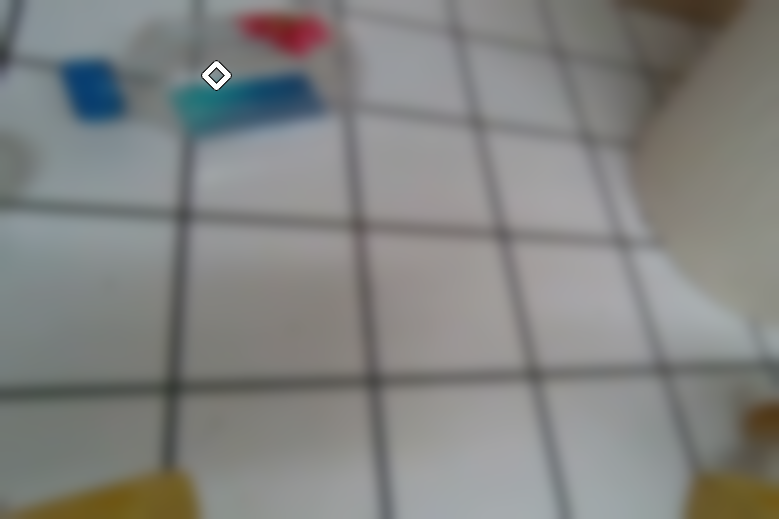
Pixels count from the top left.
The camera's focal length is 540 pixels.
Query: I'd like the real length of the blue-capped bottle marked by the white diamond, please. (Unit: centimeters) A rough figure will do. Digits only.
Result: 17
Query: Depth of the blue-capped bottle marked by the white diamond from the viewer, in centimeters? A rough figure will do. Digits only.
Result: 30
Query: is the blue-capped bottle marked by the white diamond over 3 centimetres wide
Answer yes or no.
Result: Yes.
